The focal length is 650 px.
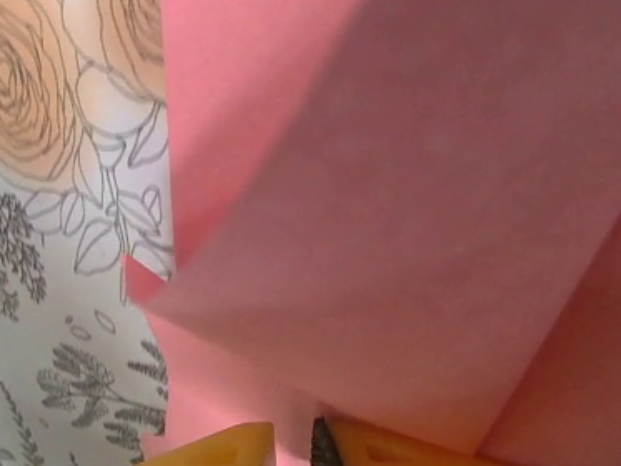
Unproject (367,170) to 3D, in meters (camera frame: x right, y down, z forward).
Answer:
(0.006, -0.007, 0.070)

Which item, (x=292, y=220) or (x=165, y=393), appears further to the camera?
(x=165, y=393)

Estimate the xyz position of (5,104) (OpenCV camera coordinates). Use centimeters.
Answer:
(-5.3, -2.2, 11.1)

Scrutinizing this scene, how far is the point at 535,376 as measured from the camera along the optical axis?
69mm

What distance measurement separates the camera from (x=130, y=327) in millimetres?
113

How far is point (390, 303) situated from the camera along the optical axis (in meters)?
0.075

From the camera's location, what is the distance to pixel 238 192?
83mm

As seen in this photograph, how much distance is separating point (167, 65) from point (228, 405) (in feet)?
0.173

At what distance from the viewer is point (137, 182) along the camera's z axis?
0.319 feet

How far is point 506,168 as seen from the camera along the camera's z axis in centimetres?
6.1

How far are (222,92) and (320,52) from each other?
0.054 feet

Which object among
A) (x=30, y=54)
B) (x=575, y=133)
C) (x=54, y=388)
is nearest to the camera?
(x=575, y=133)

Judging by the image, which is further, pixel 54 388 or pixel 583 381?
pixel 54 388

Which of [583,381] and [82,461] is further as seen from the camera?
[82,461]

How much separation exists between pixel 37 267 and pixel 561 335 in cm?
9.8

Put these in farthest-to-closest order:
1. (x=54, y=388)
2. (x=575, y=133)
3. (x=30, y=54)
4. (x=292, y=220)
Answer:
1. (x=54, y=388)
2. (x=30, y=54)
3. (x=292, y=220)
4. (x=575, y=133)

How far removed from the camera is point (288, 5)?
69 mm

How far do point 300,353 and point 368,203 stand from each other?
0.026 meters

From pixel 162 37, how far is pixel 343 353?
0.047 meters

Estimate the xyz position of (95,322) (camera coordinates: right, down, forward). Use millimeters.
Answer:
(-40, 16, 120)

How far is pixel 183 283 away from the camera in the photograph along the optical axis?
97mm

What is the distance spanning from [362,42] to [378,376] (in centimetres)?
4.0

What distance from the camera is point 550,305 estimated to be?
64 millimetres
